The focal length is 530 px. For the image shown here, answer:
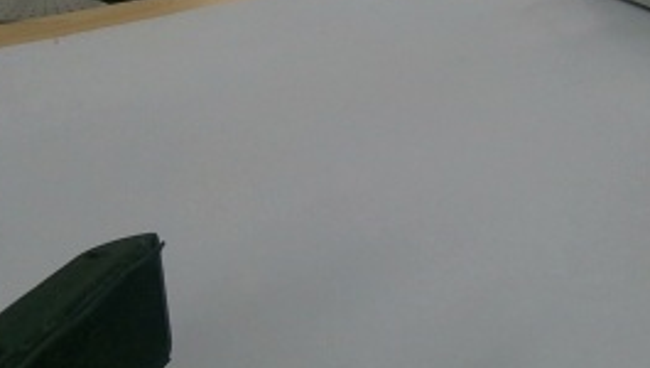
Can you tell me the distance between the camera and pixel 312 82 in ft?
1.032

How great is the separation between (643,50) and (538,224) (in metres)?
0.208

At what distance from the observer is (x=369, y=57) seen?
338 millimetres

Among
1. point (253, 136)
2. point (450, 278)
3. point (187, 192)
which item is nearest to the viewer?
point (450, 278)

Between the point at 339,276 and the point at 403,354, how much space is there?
4.0 cm

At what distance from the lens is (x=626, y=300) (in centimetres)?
18.4

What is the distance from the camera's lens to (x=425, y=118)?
0.924 ft

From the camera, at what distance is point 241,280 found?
19.7 centimetres

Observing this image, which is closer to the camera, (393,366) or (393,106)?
(393,366)

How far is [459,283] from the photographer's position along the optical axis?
0.192 m

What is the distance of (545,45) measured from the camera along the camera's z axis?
1.152 ft

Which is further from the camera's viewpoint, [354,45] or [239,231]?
[354,45]

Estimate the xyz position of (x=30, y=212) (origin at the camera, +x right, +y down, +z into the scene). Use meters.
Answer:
(-0.121, 0.012, 0.229)

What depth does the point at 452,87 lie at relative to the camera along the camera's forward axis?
30.8cm

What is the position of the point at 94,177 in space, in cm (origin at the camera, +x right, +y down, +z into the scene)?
(-10.3, -0.2, 24.7)

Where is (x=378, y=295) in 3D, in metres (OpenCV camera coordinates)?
(0.020, 0.040, 0.190)

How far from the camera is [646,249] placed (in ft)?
0.668

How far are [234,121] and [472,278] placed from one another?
0.150 m

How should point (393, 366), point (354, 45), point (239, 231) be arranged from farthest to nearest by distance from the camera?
point (354, 45) > point (239, 231) > point (393, 366)

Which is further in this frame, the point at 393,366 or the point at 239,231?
the point at 239,231

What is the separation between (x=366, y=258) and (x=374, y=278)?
0.033 feet

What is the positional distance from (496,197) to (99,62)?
0.249 m

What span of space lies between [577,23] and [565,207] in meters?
0.214
